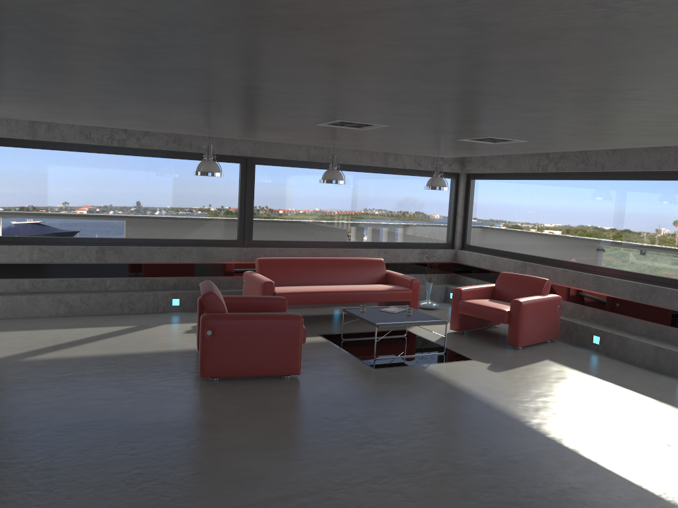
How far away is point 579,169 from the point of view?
8748 millimetres

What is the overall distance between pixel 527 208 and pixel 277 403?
6.34 m

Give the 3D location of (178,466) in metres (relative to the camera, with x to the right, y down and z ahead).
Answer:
(-1.12, 1.48, 4.08)

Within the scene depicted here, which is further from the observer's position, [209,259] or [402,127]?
[209,259]

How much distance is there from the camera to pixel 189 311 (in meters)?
9.06

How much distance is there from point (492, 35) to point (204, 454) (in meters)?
3.42

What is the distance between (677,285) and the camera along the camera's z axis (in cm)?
749

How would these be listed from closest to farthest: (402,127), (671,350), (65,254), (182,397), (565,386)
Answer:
1. (182,397)
2. (402,127)
3. (565,386)
4. (671,350)
5. (65,254)

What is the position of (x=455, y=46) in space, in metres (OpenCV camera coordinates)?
(0.53, -0.94, 2.67)

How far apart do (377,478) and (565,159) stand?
6.61 meters

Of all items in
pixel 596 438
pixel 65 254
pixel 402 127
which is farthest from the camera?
pixel 65 254

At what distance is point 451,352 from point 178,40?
5666 millimetres

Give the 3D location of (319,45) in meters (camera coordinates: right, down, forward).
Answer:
(-0.09, -0.99, 2.79)

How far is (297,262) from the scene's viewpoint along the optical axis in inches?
365

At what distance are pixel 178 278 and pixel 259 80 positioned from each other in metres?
6.08

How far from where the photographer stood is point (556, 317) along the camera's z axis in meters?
8.29

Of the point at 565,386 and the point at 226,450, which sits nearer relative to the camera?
the point at 226,450

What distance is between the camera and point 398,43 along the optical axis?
8.78 ft

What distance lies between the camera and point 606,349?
7843 mm

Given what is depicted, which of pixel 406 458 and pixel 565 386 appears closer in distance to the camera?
pixel 406 458

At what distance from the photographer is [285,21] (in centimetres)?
242

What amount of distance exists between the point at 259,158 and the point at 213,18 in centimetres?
734

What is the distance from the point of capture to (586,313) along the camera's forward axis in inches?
340
